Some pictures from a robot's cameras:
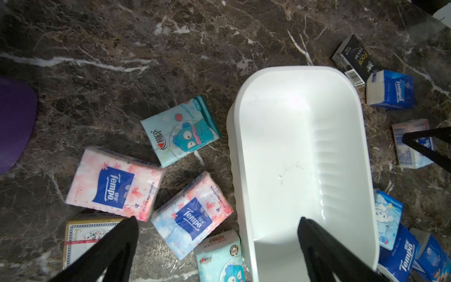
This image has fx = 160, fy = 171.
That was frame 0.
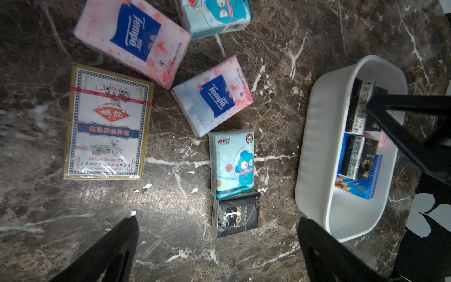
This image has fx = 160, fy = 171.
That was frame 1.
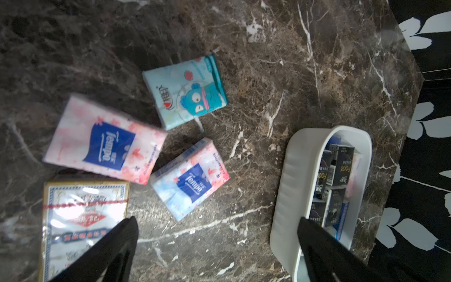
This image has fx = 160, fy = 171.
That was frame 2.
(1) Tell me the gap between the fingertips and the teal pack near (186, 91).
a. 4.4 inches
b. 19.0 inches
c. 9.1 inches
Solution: a. 4.4 inches
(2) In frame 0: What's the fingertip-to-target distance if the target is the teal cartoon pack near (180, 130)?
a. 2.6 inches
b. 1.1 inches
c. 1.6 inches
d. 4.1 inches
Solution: d. 4.1 inches
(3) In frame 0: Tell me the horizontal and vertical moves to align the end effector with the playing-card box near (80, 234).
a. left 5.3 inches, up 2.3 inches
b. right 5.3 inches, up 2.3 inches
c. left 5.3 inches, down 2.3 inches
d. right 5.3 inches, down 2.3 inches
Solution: c. left 5.3 inches, down 2.3 inches
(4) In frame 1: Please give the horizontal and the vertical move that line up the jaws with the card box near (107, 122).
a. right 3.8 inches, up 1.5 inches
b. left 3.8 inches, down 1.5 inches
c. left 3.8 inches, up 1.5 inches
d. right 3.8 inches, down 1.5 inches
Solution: c. left 3.8 inches, up 1.5 inches
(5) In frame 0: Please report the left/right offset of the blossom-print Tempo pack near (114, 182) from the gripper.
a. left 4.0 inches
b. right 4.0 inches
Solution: a. left 4.0 inches
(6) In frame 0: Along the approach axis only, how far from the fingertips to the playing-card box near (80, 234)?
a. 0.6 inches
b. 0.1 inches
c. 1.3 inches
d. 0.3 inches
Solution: c. 1.3 inches
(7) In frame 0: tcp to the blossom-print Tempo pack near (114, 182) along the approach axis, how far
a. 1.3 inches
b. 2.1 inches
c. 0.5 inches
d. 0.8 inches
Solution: b. 2.1 inches
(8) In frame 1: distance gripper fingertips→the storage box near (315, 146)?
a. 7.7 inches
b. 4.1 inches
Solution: a. 7.7 inches
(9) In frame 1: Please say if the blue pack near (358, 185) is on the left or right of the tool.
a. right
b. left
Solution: a. right
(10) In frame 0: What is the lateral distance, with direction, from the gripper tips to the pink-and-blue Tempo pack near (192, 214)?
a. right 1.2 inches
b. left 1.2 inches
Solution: b. left 1.2 inches
